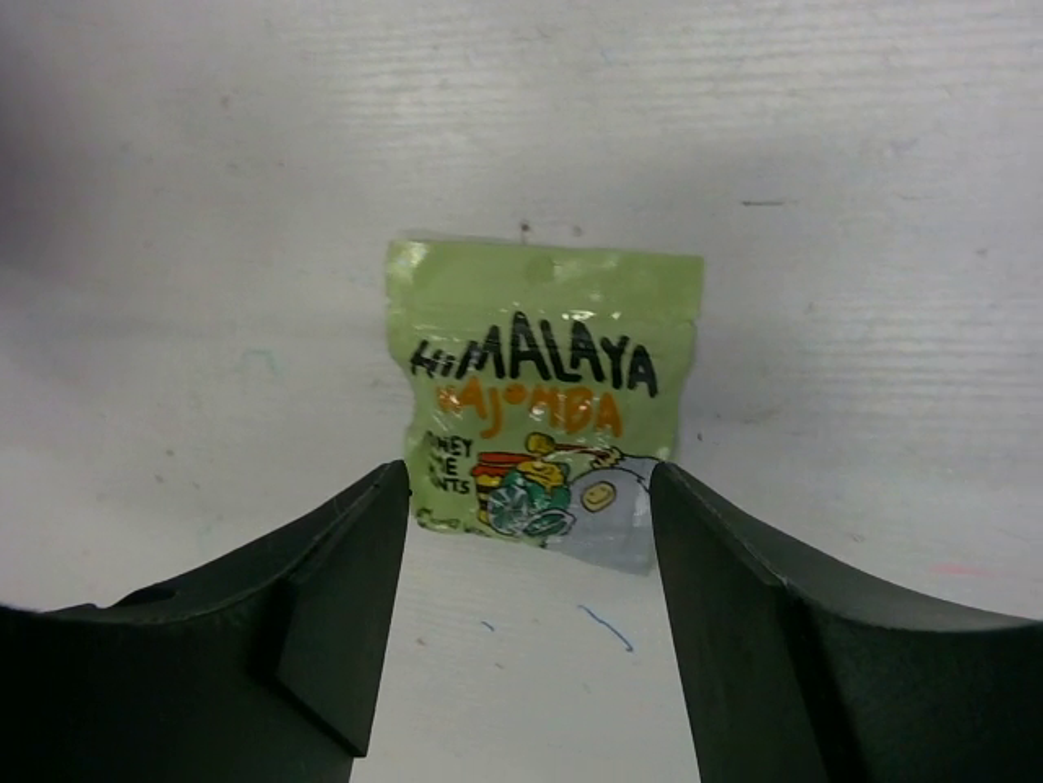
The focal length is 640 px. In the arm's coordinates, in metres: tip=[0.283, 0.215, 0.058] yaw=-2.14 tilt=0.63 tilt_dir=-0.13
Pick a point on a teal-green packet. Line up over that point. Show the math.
Teal-green packet: pixel (545, 358)
Going straight down, the gripper lands at: (566, 429)
Gap right in the image ≈ -0.006 m
Gap up in the image ≈ 0.020 m
Image right, in the arm's axes = (cos(yaw), sin(yaw)) = (cos(-2.14), sin(-2.14)) = (-0.539, -0.842)
Image up, in the arm's axes = (-sin(yaw), cos(yaw)) = (0.842, -0.539)
Move = gap right × image right + gap up × image up = -0.006 × (-0.539, -0.842) + 0.020 × (0.842, -0.539) = (0.020, -0.006) m
Target = tip + move = (0.283, 0.215) + (0.020, -0.006) = (0.303, 0.209) m
Length of the move = √(0.020² + (-0.006)²) = 0.021 m
Lined up to begin with (within 0.02 m)? 0.021 ≥ 0.02, so no
